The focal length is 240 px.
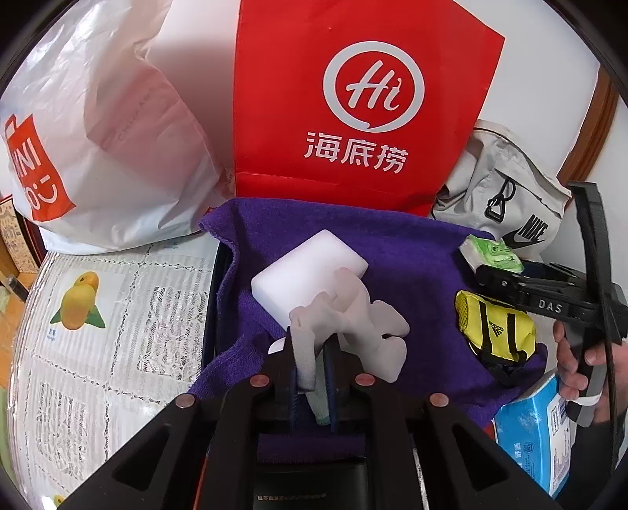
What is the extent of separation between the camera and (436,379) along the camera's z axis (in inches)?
6.86

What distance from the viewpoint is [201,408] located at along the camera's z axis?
0.215 feet

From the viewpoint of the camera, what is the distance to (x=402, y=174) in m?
0.21

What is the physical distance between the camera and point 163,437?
4.8 cm

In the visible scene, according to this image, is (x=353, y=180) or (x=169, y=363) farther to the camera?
(x=353, y=180)

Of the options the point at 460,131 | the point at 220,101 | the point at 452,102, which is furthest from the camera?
the point at 220,101

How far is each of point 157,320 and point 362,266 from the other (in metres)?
0.17

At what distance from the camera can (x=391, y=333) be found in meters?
0.15

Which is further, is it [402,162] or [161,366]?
[402,162]

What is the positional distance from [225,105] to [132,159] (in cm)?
15.9

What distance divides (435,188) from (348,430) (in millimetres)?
254

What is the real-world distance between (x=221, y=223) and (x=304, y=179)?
0.09m

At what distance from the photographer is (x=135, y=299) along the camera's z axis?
172 millimetres

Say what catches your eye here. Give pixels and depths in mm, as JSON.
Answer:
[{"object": "white sponge block", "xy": [310, 266], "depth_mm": 173}, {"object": "white glove", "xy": [353, 322], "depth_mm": 115}, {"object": "purple towel", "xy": [397, 251], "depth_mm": 253}]

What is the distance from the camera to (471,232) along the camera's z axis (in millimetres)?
260

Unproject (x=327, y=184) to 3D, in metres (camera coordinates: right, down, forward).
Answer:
(0.017, -0.086, 0.226)

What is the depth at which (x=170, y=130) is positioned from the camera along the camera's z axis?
0.14 metres

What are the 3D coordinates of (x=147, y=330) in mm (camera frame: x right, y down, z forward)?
(-132, 47, 160)
